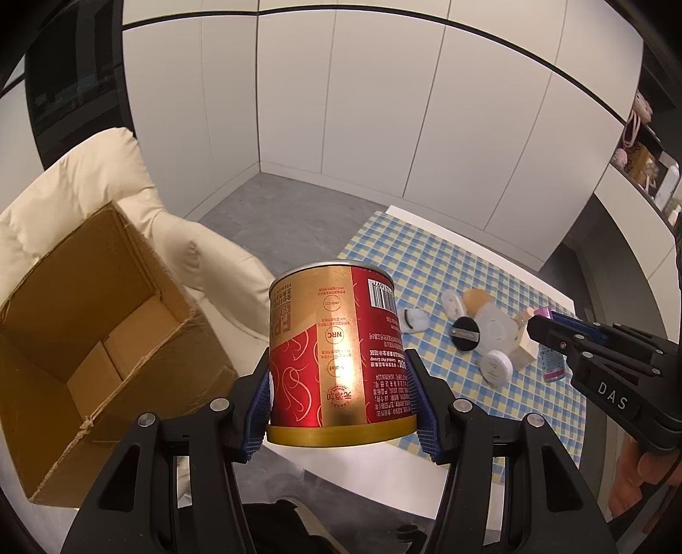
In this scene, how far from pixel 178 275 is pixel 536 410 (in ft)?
2.205

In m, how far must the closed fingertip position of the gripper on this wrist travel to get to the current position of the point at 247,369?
0.293

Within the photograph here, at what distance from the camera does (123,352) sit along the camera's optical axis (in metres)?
0.330

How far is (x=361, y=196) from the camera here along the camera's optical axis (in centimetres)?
137.5

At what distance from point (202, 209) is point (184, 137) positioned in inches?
16.12

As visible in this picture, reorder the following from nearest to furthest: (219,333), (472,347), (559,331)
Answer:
1. (559,331)
2. (472,347)
3. (219,333)

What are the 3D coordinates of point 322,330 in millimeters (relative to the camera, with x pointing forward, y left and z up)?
(85, 5, -14)

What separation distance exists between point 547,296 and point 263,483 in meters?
0.876

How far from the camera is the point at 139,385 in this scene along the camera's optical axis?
145 mm

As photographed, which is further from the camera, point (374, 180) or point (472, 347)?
point (374, 180)

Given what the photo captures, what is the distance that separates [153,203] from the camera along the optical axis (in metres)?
0.408

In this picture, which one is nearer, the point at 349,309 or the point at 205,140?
the point at 349,309

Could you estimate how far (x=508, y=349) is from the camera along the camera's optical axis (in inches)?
13.49

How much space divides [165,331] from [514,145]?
4.386ft

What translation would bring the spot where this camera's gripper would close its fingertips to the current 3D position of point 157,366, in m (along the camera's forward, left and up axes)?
(0.027, 0.137, -0.024)

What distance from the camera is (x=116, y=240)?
28.6 centimetres

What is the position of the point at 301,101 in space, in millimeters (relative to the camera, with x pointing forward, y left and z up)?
(1057, 182, 932)

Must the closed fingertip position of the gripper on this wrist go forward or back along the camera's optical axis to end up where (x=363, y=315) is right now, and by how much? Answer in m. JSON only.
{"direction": "back", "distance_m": 0.042}

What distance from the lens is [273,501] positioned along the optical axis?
53.2 centimetres

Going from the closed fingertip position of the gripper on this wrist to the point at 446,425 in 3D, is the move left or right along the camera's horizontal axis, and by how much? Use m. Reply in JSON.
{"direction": "right", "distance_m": 0.034}

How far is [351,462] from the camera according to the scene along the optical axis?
0.264 metres

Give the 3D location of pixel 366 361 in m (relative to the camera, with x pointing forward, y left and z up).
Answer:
(0.083, -0.009, -0.024)

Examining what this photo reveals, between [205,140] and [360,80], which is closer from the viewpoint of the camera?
[360,80]

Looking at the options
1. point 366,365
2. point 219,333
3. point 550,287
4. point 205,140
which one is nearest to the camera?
point 366,365

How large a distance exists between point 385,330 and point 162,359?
0.170m

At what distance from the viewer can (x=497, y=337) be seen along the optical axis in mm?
352

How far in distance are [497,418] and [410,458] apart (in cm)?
26.3
